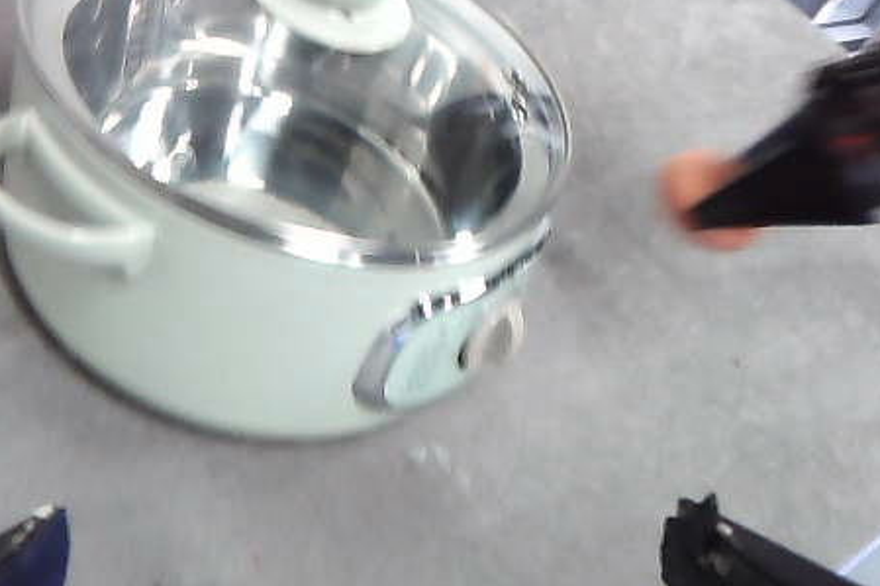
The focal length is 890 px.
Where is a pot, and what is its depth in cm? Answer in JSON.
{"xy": [281, 155], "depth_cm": 47.0}
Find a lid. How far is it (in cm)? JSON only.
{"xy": [281, 8], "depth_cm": 34.6}
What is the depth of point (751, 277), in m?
0.634
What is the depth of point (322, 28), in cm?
34.6
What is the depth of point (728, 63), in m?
0.840
